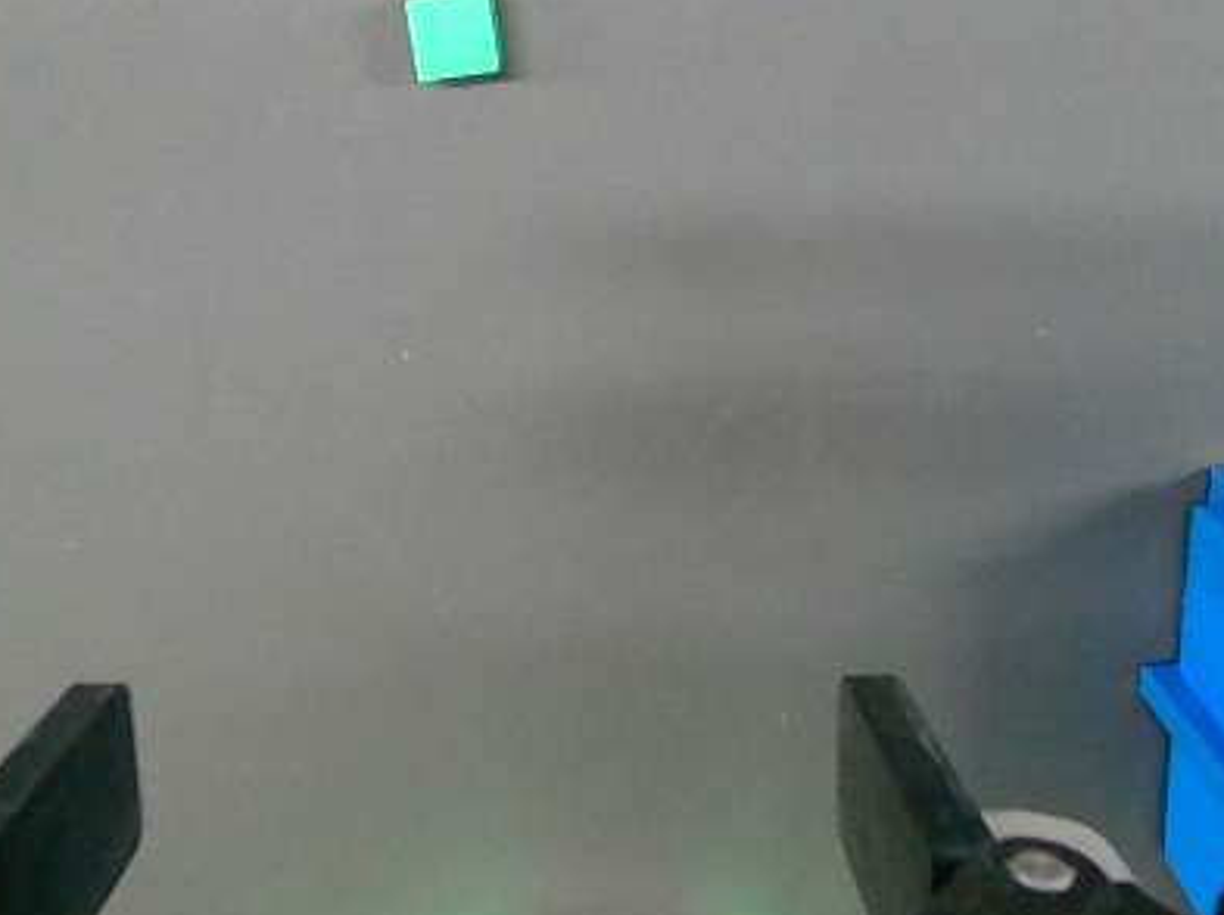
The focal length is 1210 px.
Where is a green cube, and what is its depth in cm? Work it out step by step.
Location: (456, 26)
Edges: (413, 41), (499, 30)
Apparent span = √((499 − 413)² + (41 − 30)²) = 87 px
Real span ≈ 3.8 cm
Distance = focal length × real span ÷ apparent span = 1210 × 3.8 ÷ 87 = 52.9 cm
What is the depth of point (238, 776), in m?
0.67
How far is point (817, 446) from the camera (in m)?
0.60
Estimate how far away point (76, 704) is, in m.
0.14
